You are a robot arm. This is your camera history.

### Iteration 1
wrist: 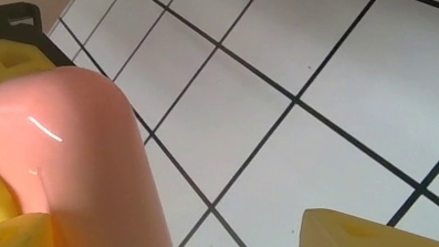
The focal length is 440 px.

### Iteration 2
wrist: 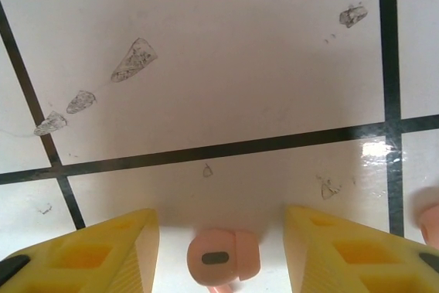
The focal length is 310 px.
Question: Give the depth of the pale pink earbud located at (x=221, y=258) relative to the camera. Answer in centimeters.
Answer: The depth is 8.8 cm.

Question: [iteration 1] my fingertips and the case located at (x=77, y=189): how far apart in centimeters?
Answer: Estimated at 2.4 cm.

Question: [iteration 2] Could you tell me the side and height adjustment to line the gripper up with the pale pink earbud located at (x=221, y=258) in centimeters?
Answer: 0.0 cm right and 0.5 cm down to line up with the pale pink earbud located at (x=221, y=258).

